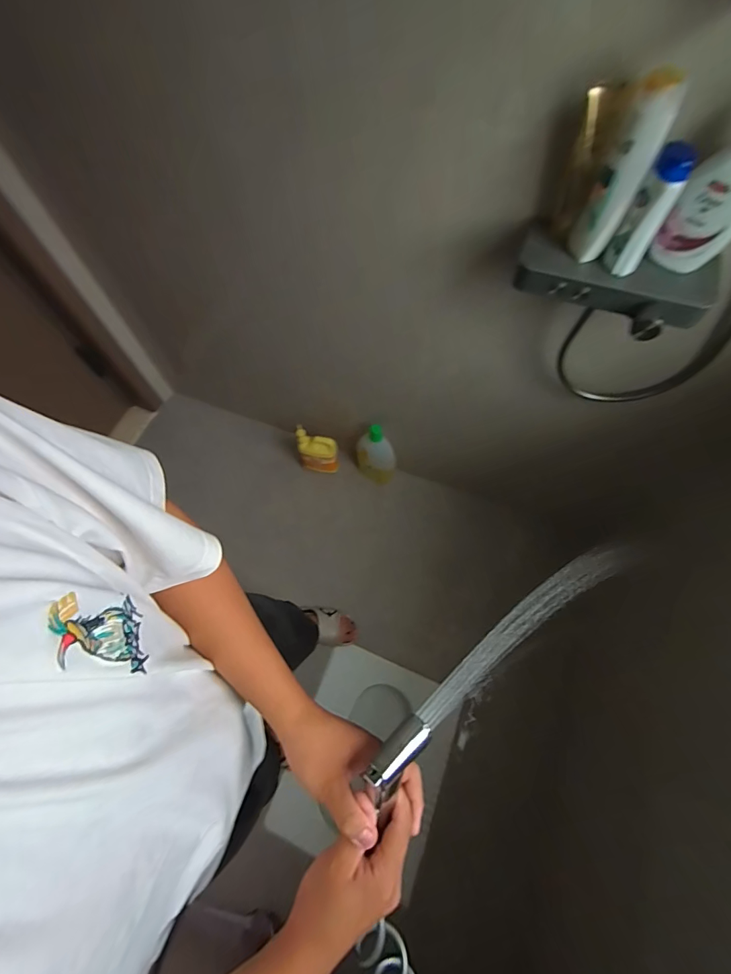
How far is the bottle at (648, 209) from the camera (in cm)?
56.4
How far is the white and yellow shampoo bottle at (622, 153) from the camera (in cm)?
54.9
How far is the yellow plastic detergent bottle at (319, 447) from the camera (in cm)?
161.7
